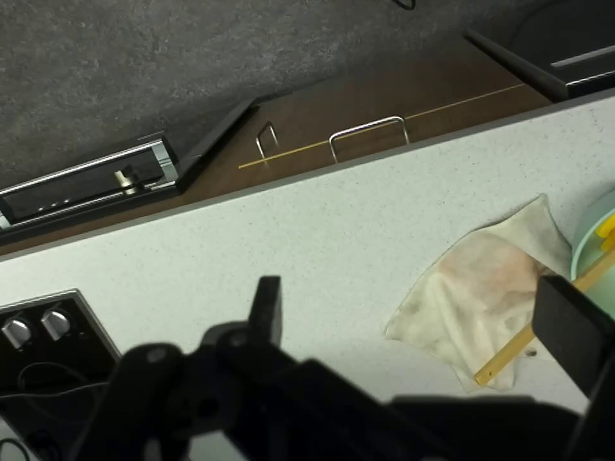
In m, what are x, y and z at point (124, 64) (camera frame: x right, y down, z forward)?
(-0.580, -0.526, 1.502)

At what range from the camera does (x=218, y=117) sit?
1554 millimetres

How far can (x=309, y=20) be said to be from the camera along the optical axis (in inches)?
53.62

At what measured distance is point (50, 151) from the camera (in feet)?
5.650

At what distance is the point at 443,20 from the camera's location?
132.2cm

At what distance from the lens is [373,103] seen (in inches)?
34.33

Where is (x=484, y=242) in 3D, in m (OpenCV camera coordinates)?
(0.219, 0.015, 0.577)

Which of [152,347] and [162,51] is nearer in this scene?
[152,347]

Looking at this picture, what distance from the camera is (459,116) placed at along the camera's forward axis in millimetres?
618

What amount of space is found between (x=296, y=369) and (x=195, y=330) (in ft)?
2.151

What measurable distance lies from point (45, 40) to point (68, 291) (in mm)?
1126

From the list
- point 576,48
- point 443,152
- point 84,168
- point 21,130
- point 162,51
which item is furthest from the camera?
point 21,130

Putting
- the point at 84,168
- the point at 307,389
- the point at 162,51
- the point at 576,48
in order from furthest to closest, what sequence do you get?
the point at 162,51 → the point at 84,168 → the point at 576,48 → the point at 307,389

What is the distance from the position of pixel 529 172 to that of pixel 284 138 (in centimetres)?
44.4

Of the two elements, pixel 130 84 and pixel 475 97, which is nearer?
pixel 475 97

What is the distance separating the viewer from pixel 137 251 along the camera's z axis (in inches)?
26.05

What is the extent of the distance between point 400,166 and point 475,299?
0.211m

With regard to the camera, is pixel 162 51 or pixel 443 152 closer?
pixel 443 152

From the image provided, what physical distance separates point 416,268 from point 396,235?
56 mm

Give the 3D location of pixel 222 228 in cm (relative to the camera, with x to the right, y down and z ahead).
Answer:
(-11.2, -0.2, 62.3)

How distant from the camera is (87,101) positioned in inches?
62.73

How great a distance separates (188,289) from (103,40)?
1127 millimetres

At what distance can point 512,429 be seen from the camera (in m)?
0.087
